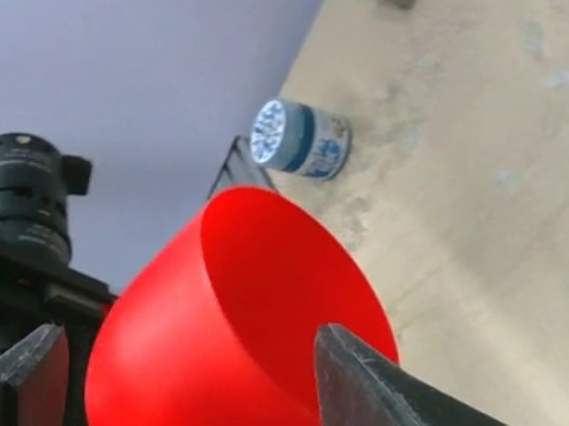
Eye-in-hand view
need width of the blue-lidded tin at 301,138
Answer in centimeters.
roughly 5.9 centimeters

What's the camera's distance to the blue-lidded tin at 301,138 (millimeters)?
roughly 588 millimeters

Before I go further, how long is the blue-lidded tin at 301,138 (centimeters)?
roughly 8.8 centimeters

